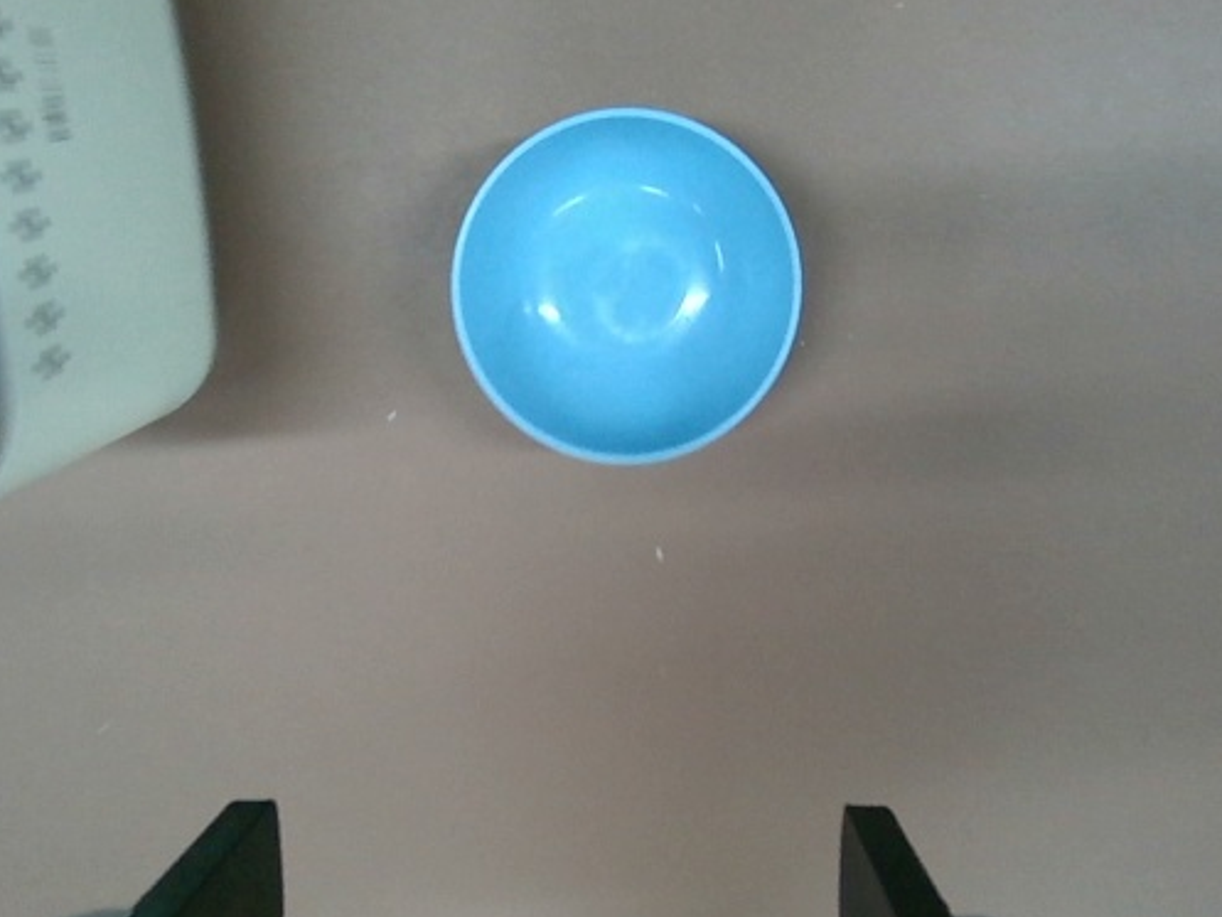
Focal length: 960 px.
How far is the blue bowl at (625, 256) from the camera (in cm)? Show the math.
Real span ≈ 13.7 cm
Edge pixels: (626, 109), (626, 463)
Apparent span = 463 − 109 = 354 px
Depth = focal length × real span / apparent span = 960 × 13.7 / 354 = 37.2 cm
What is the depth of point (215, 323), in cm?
39.9
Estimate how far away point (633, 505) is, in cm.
45.6
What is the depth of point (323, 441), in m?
0.444
